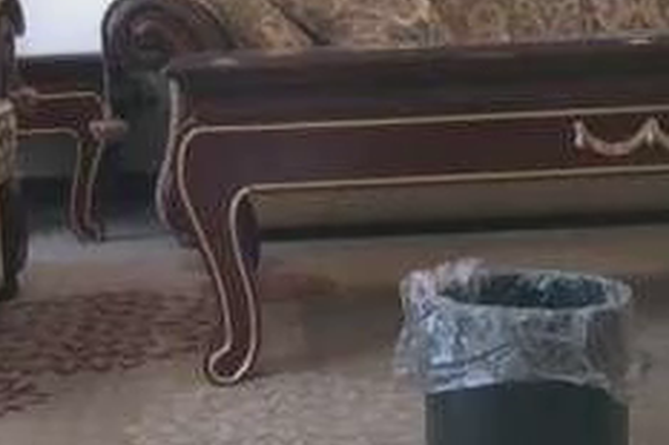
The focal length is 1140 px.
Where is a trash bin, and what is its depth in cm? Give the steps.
Location: (518, 357)
Edges: (426, 408), (626, 418)
Apparent size = sqrt((626 - 426)^2 + (418 - 408)^2) = 200 px
Real size: about 20.0 cm
Distance from the camera = focal length * real size / apparent size = 1140 * 20.0 / 200 = 114.0 cm
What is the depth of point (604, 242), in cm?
271.6
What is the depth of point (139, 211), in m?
3.473
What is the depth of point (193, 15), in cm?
284.9
